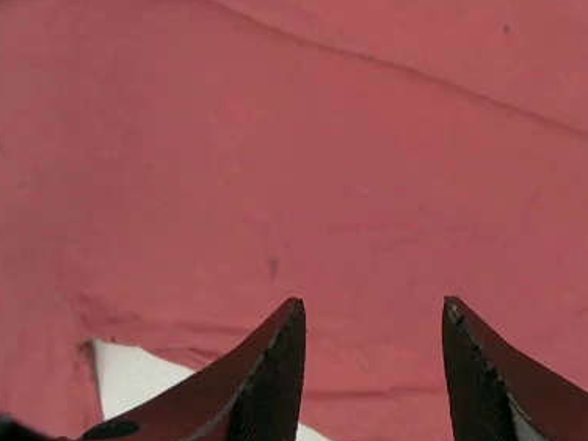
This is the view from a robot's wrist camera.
### Please tell me the depth of the shirt near [339, 69] as seen from the camera. Use a full sentence.
The camera's distance to the shirt near [339, 69] comes out to 38.0 centimeters.

### camera to point [245, 259] distance pls
Tell me briefly.
Point [245, 259] appears at a camera distance of 42.4 centimeters.

### Calculate the distance from the shirt near [339, 69] to point [21, 187]. Use a full sentence.
Measured point to point, the shirt near [339, 69] and point [21, 187] are 26.4 centimeters apart.

### Is the separation between point [215, 11] and the camera under 17 centimeters?
No

### Report the depth value at point [21, 187]. Tell me briefly.
The camera sees point [21, 187] at a depth of 49.0 centimeters.

### For this image, determine the depth of point [61, 424]. Tell me briefly.
Point [61, 424] sits 50.3 centimeters from the camera.

### distance from camera to point [108, 61]? Tell me briefly.
In camera coordinates, point [108, 61] has a depth of 44.4 centimeters.

### Check whether the distance from the camera to point [337, 201] exceeds 18 centimeters.
Yes

